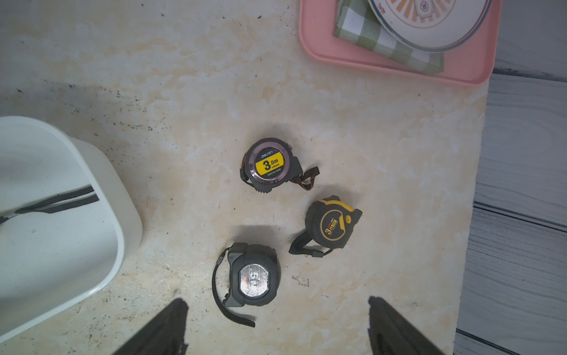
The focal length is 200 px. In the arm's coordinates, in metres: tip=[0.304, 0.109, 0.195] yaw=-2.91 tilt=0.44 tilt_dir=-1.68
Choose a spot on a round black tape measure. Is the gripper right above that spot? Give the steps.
Round black tape measure: pixel (252, 260)
Going straight down, the gripper lands at: (260, 219)
Offset right in the picture ≈ -0.011 m
Offset up in the picture ≈ -0.037 m
Picture right, in the arm's axes = (cos(yaw), sin(yaw)) = (cos(-2.91), sin(-2.91)) = (-0.973, -0.230)
Picture up, in the arm's axes = (-sin(yaw), cos(yaw)) = (0.230, -0.973)
Move = offset right × picture right + offset up × picture up = -0.011 × (-0.973, -0.230) + (-0.037) × (0.230, -0.973) = (0.002, 0.039) m
Goal = tip + move = (0.304, 0.109) + (0.002, 0.039) = (0.306, 0.148) m
Distance to move = √(0.002² + 0.039²) = 0.039 m
Lined up (within 0.02 m)? 0.039 ≥ 0.02, so no
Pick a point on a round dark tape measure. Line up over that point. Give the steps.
Round dark tape measure: pixel (331, 218)
Going straight down, the gripper lands at: (260, 219)
Offset right in the picture ≈ 0.091 m
Offset up in the picture ≈ 0.006 m
Picture right, in the arm's axes = (cos(yaw), sin(yaw)) = (cos(-2.91), sin(-2.91)) = (-0.973, -0.230)
Picture up, in the arm's axes = (-sin(yaw), cos(yaw)) = (0.230, -0.973)
Move = offset right × picture right + offset up × picture up = 0.091 × (-0.973, -0.230) + 0.006 × (0.230, -0.973) = (-0.087, -0.027) m
Goal = tip + move = (0.304, 0.109) + (-0.087, -0.027) = (0.217, 0.082) m
Distance to move = √((-0.087)² + (-0.027)²) = 0.091 m
Lined up before the move (within 0.02 m)? 0.091 ≥ 0.02, so no
